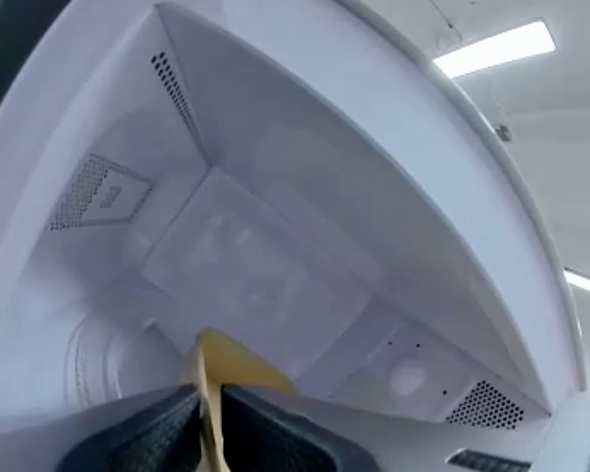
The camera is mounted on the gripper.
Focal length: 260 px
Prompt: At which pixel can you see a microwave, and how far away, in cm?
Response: <225, 227>, 30.9 cm

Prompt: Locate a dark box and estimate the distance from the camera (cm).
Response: There isn't a dark box in this view.

